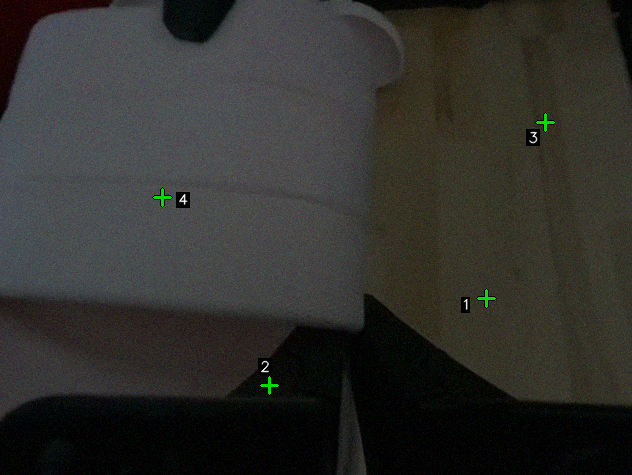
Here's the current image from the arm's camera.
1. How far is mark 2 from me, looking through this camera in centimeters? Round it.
The depth is 6 cm.
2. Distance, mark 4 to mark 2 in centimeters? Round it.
Just about 5 cm.
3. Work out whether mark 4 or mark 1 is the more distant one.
Mark 1 is the farther one.
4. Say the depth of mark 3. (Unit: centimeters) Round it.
Close to 42 cm.
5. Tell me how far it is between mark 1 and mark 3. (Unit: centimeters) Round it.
~19 cm
